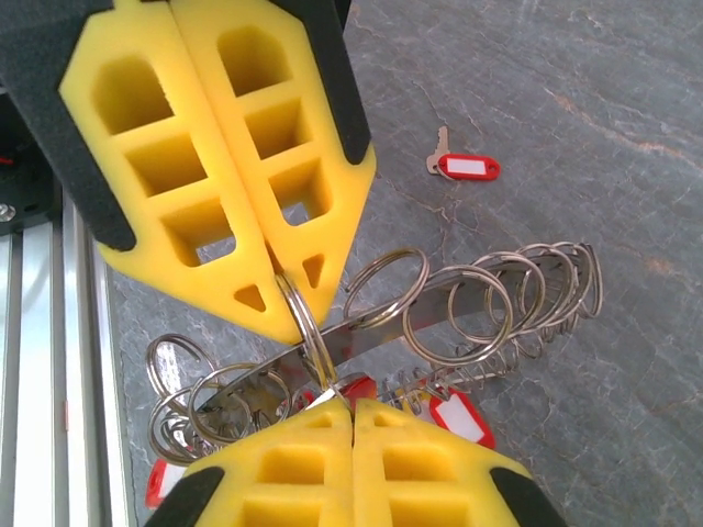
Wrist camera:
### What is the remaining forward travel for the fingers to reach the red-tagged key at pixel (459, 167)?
10.4 inches or so.

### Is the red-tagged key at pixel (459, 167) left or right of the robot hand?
For the red-tagged key at pixel (459, 167), it's right.

